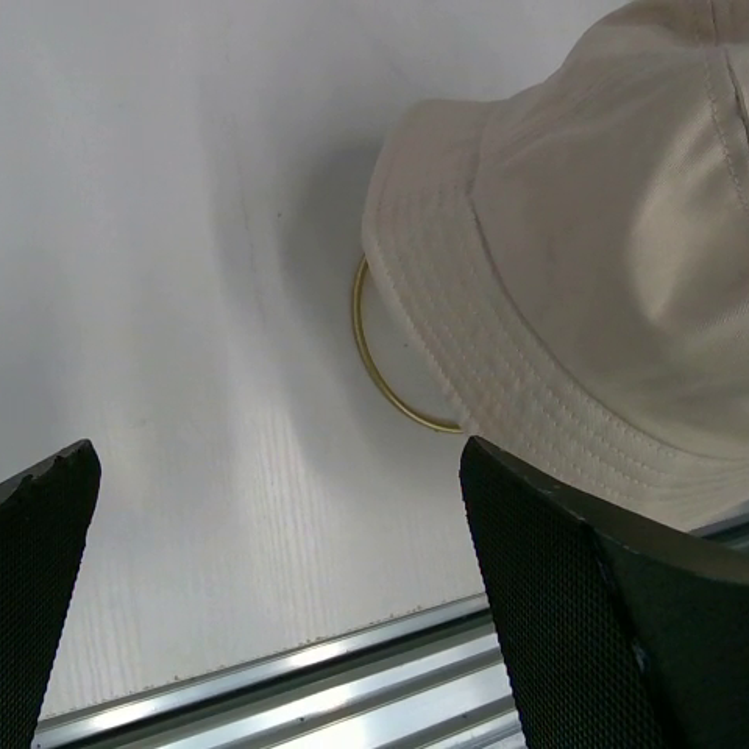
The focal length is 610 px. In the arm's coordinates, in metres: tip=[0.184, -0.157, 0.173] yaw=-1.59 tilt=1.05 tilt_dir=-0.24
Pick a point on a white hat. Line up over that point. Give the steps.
White hat: at (571, 234)
Where the gripper would land: (163, 457)
Offset right in the picture ≈ 0.104 m
Offset up in the picture ≈ 0.070 m
Picture right, in the arm's axes = (cos(yaw), sin(yaw)) = (cos(-1.59), sin(-1.59)) = (-0.019, -1.000)
Picture up, in the arm's axes = (-sin(yaw), cos(yaw)) = (1.000, -0.019)
Move = offset right × picture right + offset up × picture up = 0.104 × (-0.019, -1.000) + 0.070 × (1.000, -0.019) = (0.068, -0.105) m
New position = tip + move = (0.184, -0.157) + (0.068, -0.105) = (0.252, -0.262) m
Length of the move = √(0.068² + (-0.105)²) = 0.125 m
Lined up before the move (within 0.02 m)? 0.125 ≥ 0.02, so no
